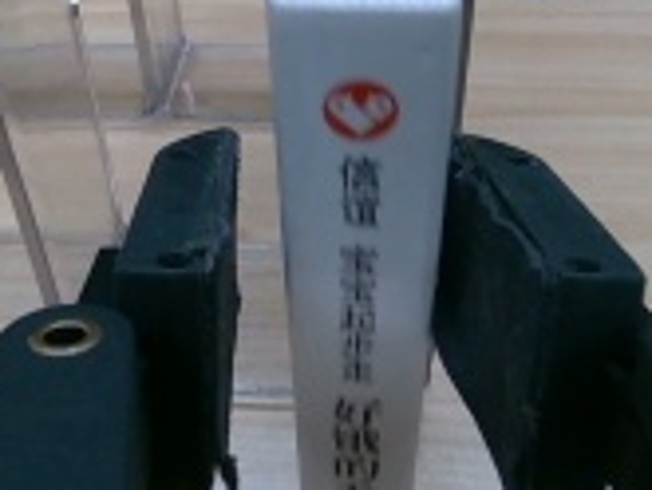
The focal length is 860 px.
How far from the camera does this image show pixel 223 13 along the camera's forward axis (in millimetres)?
314

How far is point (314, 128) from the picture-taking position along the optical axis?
6.9 centimetres

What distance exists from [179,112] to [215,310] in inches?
8.06

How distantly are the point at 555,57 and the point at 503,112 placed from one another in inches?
1.41

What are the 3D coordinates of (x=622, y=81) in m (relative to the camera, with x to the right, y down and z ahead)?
(0.095, -0.053, 0.279)

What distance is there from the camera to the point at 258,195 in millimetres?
245

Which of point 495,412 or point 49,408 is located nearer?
point 49,408

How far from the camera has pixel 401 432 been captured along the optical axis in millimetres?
97

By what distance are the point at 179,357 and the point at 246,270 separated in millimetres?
147

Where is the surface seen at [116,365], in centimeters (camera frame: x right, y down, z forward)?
(-1.7, 0.9, 6.8)

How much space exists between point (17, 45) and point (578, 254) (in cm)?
11.5

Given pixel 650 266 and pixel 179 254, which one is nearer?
pixel 179 254

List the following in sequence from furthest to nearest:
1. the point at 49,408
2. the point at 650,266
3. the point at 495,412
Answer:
the point at 650,266 → the point at 495,412 → the point at 49,408

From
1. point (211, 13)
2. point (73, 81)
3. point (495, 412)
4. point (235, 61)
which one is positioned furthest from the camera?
point (211, 13)

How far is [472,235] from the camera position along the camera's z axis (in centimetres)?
8.8

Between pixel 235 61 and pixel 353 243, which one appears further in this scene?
pixel 235 61

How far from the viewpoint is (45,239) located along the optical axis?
16.7 cm

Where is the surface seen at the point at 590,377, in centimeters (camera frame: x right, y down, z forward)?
(2.3, 1.1, 7.7)

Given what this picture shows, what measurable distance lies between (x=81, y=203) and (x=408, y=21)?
142 mm

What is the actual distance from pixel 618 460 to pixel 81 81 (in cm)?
14.9

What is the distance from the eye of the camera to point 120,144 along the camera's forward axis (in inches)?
10.33

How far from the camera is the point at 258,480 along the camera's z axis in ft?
0.610

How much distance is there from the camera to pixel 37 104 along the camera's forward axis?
163mm
